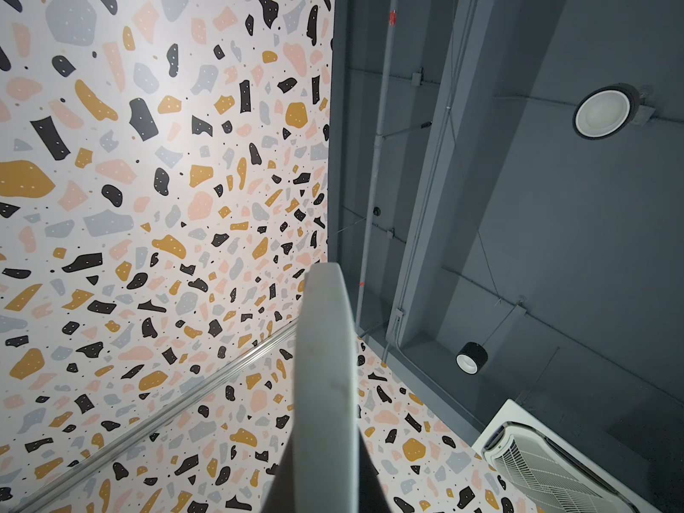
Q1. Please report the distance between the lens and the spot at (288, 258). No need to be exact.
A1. 86 centimeters

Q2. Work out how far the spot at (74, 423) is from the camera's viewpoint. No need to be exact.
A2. 59 centimeters

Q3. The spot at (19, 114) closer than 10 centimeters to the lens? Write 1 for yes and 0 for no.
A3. 0

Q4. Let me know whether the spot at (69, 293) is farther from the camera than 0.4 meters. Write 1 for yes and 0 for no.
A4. 1

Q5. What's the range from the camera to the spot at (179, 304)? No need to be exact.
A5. 66 centimeters

